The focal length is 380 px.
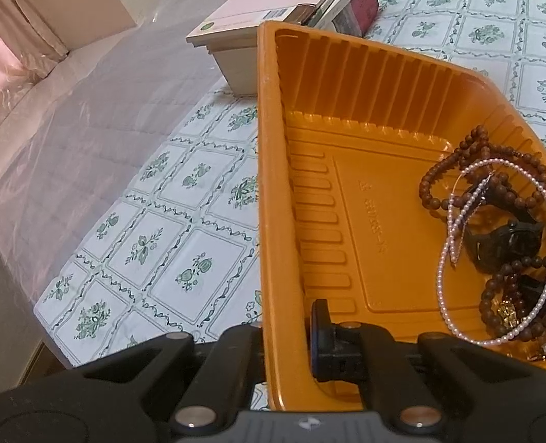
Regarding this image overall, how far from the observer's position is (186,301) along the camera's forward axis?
1.069ft

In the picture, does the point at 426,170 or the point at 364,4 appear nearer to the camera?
the point at 426,170

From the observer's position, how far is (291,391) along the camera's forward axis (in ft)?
0.330

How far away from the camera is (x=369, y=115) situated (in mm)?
296

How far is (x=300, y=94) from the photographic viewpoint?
282mm

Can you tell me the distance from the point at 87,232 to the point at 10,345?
2.919 ft

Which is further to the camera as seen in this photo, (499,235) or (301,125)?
(301,125)

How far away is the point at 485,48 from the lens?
1.195ft

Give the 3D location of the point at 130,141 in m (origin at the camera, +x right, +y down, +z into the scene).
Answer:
(-0.226, -0.125, 0.566)

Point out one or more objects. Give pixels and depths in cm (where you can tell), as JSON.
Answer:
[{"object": "black watch", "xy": [504, 243], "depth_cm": 20.2}, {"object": "pearl necklace", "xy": [447, 269]}, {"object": "orange tray", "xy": [319, 176], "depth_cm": 25.0}]

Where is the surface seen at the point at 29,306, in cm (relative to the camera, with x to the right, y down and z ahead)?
(-32.9, 11.2, 43.0)

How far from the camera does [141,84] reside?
0.696m

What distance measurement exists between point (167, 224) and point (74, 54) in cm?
144.2

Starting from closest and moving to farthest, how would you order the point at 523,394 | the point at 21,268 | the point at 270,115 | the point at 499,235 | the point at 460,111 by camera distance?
1. the point at 523,394
2. the point at 270,115
3. the point at 499,235
4. the point at 460,111
5. the point at 21,268

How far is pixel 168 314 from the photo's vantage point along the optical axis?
32.4 cm

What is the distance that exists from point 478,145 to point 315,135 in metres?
0.129

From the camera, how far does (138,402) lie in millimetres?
64

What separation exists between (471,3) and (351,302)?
484 millimetres
